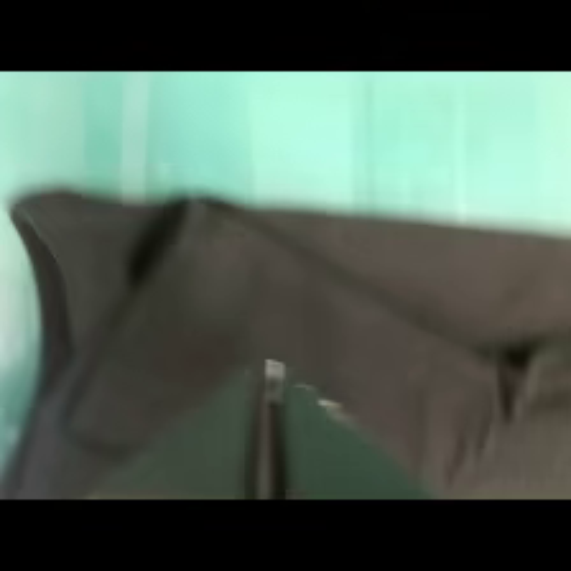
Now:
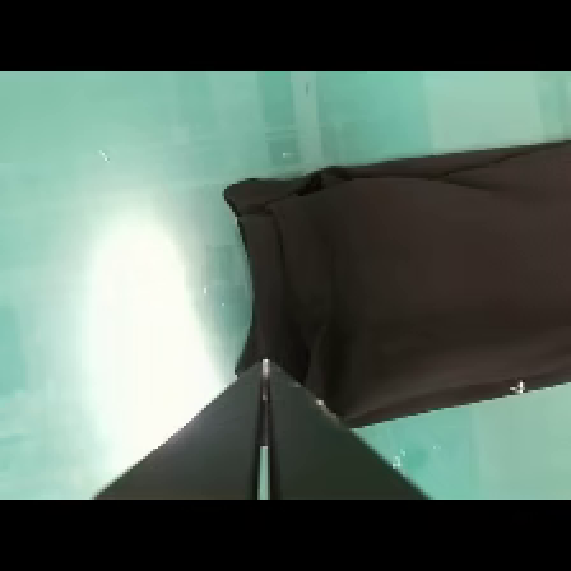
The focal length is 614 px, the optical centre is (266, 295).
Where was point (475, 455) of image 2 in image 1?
out of view
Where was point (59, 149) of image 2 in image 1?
out of view
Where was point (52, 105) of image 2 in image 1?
out of view
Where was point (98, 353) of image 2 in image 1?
out of view
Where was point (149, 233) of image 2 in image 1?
out of view
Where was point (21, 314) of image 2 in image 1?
out of view
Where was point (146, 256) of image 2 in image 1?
out of view
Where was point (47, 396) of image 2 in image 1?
out of view
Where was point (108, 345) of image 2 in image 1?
out of view
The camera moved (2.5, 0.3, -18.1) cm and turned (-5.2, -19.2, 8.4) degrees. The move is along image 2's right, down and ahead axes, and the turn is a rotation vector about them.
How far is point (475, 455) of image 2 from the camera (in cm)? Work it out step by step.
Same point in image 1: out of view, so can't triangulate
Estimated depth ≈ 48.0 cm
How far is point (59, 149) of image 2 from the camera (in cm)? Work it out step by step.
Same point in image 1: out of view, so can't triangulate
Estimated depth ≈ 46.1 cm
